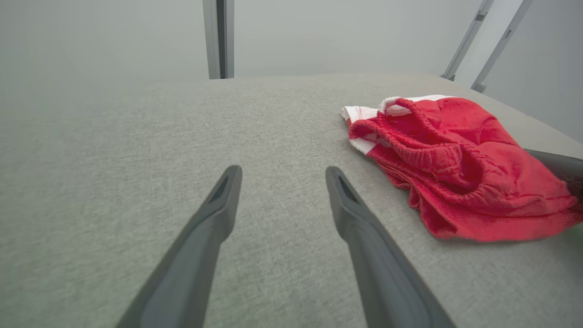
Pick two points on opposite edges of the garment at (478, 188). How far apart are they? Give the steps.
Physical size ≈ 15.3 cm
Endpoints: (383, 100), (531, 238)
Size in the image = √((531 - 383)² + (238 - 100)²) = 202 px
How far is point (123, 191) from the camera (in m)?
0.14
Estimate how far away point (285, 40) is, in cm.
62.4
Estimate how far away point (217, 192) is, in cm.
8.6
